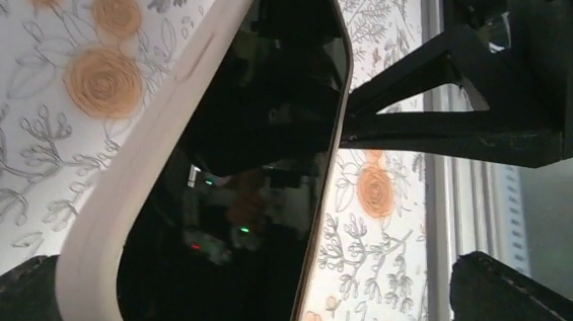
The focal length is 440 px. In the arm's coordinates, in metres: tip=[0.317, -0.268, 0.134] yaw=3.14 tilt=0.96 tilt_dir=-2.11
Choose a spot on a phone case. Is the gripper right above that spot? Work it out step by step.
Phone case: at (87, 266)
Going straight down, the gripper lands at: (238, 279)
Error right in the picture ≈ -0.039 m
Error up in the picture ≈ 0.002 m
Picture right, in the arm's axes = (cos(yaw), sin(yaw)) = (cos(3.14), sin(3.14)) = (-1.000, 0.002)
Picture up, in the arm's axes = (-sin(yaw), cos(yaw)) = (-0.002, -1.000)
Move = error right * picture right + error up * picture up = -0.039 * (-1.000, 0.002) + 0.002 * (-0.002, -1.000) = (0.039, -0.002) m
Target = tip + move = (0.317, -0.268) + (0.039, -0.002) = (0.356, -0.270) m
Distance to move = sqrt(0.039^2 + (-0.002)^2) = 0.039 m
Lined up (within 0.02 m)? 0.039 >= 0.02, so no
